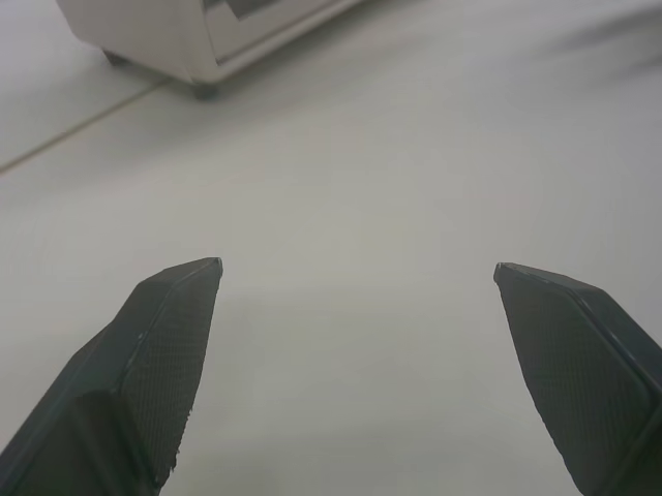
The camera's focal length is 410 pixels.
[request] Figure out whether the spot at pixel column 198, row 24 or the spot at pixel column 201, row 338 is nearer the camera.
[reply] The spot at pixel column 201, row 338 is closer to the camera.
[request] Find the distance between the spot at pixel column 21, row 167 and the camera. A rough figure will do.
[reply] Estimated at 0.24 m.
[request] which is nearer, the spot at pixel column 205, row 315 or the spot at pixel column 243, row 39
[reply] The spot at pixel column 205, row 315 is closer to the camera.
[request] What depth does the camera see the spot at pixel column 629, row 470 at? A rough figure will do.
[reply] 0.06 m from the camera.
